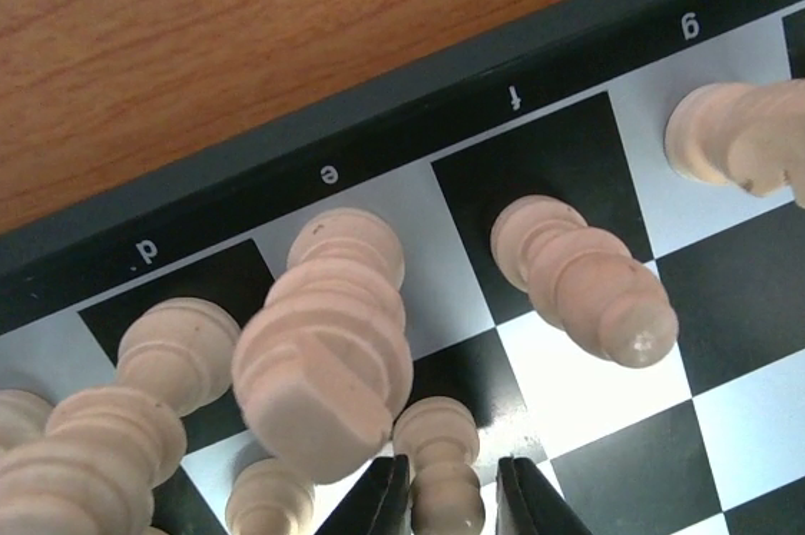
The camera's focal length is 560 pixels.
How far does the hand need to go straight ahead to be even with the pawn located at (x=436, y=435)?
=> 0.6 centimeters
